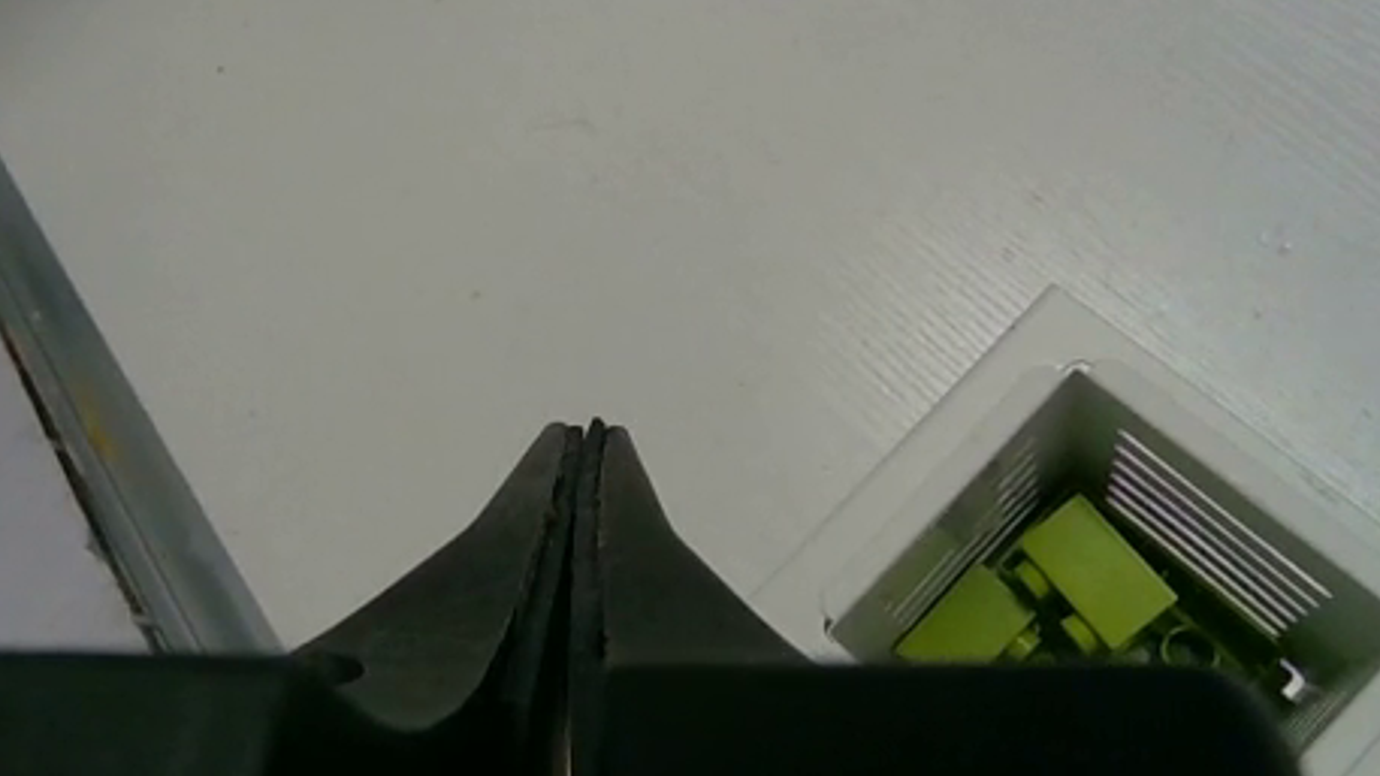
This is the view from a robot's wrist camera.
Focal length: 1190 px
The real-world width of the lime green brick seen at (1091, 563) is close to 18 millimeters.
